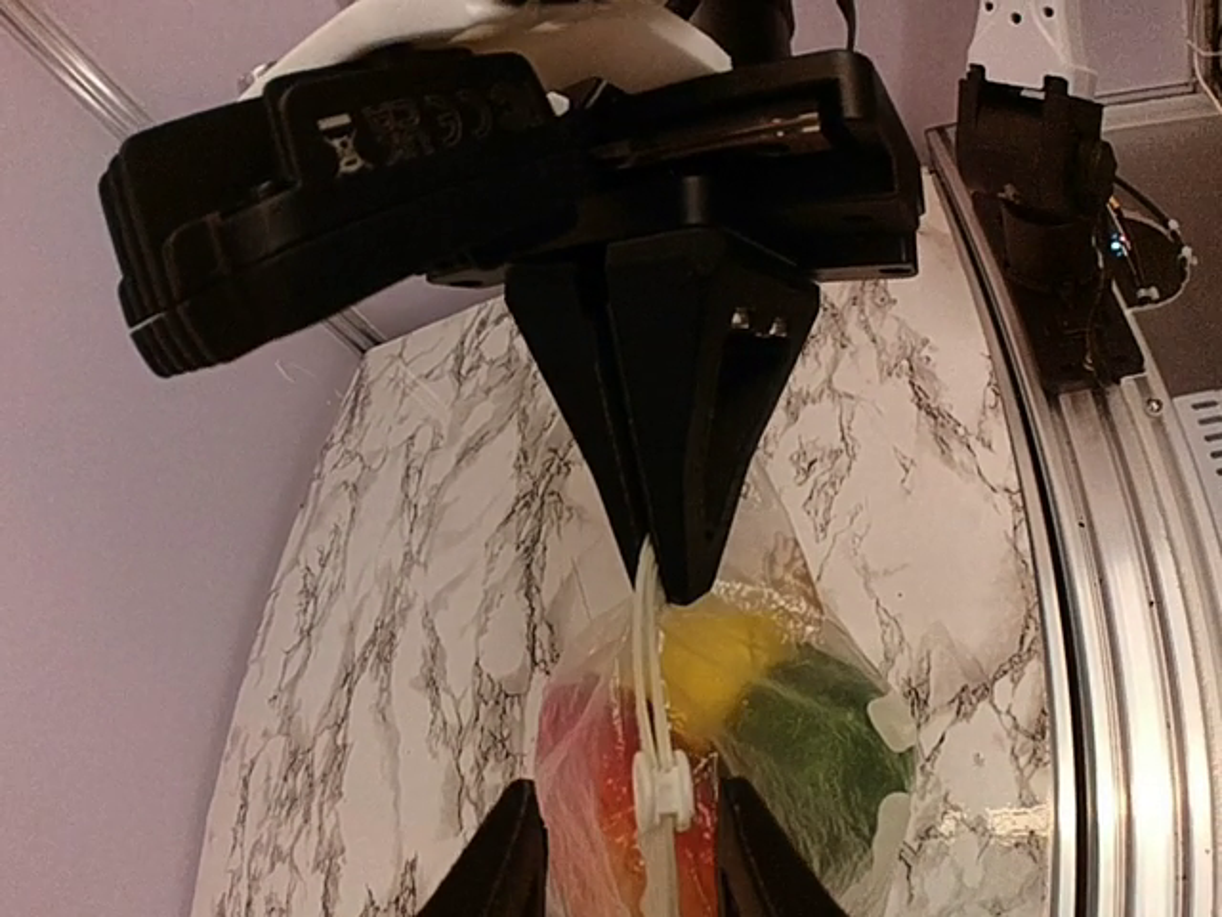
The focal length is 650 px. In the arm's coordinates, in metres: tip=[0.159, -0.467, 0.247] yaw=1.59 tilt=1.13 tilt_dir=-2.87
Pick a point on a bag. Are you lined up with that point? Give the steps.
Bag: pixel (778, 702)
Where the gripper would land, going straight down: (675, 815)
Gap right in the picture ~ 0.009 m
Gap up in the picture ~ 0.032 m
Picture right, in the arm's axes = (cos(yaw), sin(yaw)) = (cos(1.59), sin(1.59)) = (-0.019, 1.000)
Picture up, in the arm's axes = (-sin(yaw), cos(yaw)) = (-1.000, -0.019)
Move = gap right * picture right + gap up * picture up = 0.009 * (-0.019, 1.000) + 0.032 * (-1.000, -0.019) = (-0.032, 0.008) m
Goal = tip + move = (0.159, -0.467) + (-0.032, 0.008) = (0.127, -0.459) m
Length of the move = sqrt((-0.032)**2 + 0.008**2) = 0.033 m
Lined up (within 0.02 m)? 0.033 >= 0.02, so no
